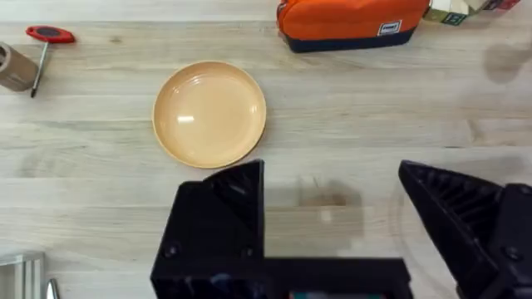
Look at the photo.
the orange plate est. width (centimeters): 17.3
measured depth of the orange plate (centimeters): 49.6
